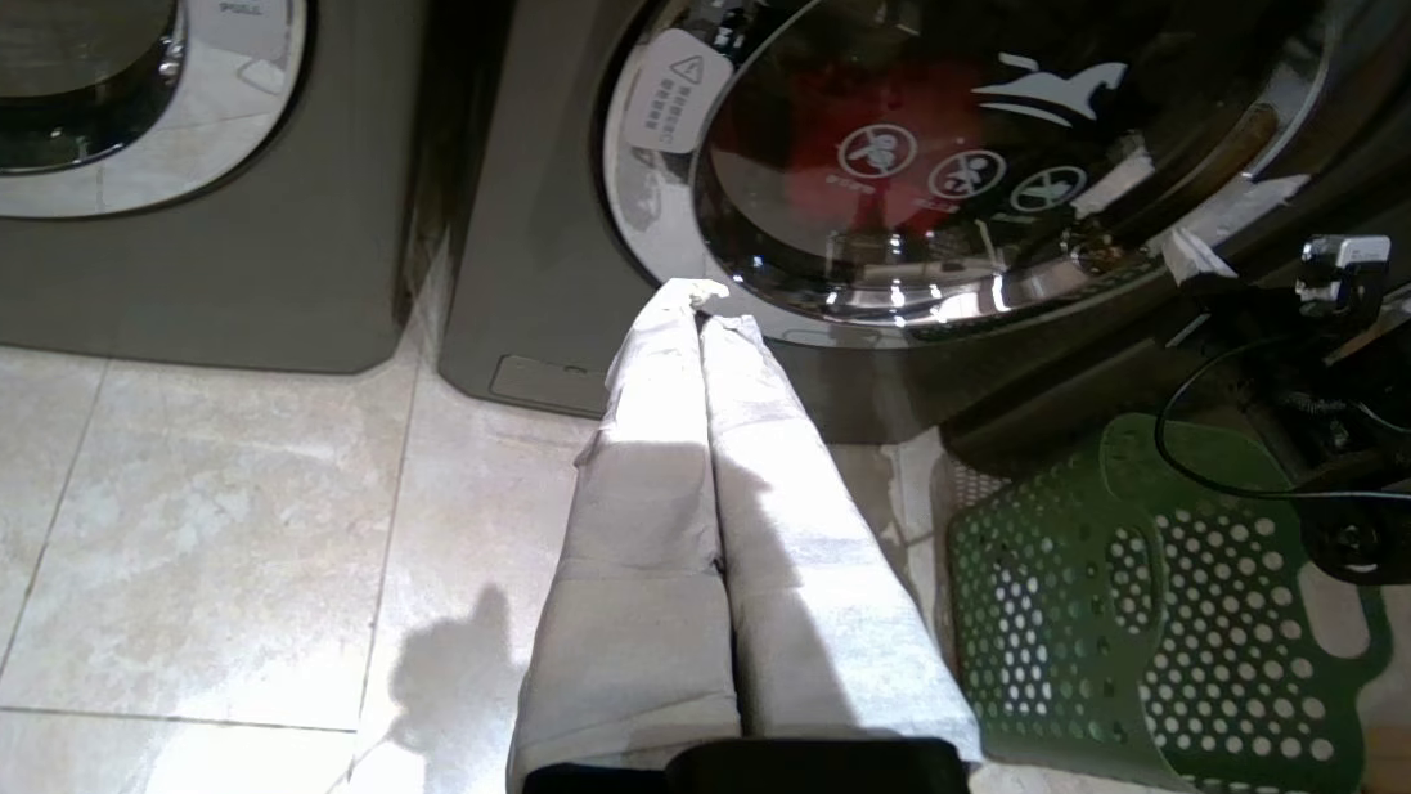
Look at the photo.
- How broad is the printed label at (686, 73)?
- 5 cm, roughly.
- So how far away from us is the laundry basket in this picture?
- It's roughly 98 cm from the lens.
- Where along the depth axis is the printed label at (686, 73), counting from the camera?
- It's roughly 54 cm from the lens.
